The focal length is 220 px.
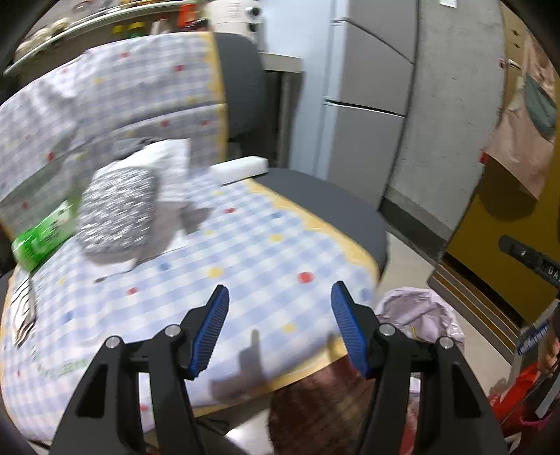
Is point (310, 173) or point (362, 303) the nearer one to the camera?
point (362, 303)

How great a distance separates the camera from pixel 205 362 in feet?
0.235

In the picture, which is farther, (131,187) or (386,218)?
(386,218)

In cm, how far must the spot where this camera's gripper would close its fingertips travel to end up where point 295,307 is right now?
8.0

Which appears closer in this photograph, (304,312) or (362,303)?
(304,312)

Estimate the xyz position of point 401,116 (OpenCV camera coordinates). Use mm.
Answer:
(538, -530, 732)

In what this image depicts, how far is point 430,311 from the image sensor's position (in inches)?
17.07

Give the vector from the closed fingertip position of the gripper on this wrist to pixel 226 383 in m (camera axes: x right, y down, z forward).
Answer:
(-0.044, 0.089, 0.016)

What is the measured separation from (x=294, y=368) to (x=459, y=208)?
104.3cm

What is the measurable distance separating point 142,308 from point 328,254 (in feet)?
0.711

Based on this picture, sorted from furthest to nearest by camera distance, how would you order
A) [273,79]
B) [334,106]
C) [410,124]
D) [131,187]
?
[410,124], [273,79], [334,106], [131,187]

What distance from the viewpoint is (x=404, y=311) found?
1.556ft

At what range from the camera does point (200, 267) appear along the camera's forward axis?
0.229 metres

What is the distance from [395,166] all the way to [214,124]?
947 millimetres

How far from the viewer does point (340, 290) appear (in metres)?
0.108

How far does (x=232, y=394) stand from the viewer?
14.8cm

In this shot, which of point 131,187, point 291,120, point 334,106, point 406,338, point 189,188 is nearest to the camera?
point 406,338

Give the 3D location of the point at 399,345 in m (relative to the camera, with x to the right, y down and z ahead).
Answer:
(0.044, 0.040, 0.063)

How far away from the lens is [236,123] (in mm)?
421

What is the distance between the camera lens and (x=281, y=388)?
7.09 inches

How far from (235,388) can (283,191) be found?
1.032 feet

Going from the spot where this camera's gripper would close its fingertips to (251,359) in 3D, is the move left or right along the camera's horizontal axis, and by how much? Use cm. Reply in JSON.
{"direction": "left", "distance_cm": 2.4}

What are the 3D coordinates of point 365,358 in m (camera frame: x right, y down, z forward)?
(0.031, 0.044, 0.064)

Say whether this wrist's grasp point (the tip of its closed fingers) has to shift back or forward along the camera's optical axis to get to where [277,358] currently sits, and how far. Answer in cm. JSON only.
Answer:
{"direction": "forward", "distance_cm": 3.8}

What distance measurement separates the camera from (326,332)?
0.637 feet

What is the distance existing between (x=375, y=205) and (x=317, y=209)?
2.735 ft

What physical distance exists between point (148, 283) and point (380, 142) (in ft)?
2.850
